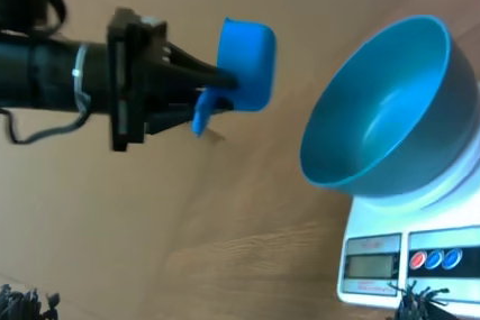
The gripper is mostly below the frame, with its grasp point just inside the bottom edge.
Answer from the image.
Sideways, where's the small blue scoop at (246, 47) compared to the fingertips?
Right by 2.2cm
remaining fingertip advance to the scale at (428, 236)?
17.8cm
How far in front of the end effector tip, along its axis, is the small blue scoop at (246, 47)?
26.0cm
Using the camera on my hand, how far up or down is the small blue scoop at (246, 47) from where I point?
Up by 4.4cm
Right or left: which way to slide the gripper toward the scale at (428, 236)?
Right
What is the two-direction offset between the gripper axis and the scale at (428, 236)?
Right by 16.9cm, then down by 9.3cm
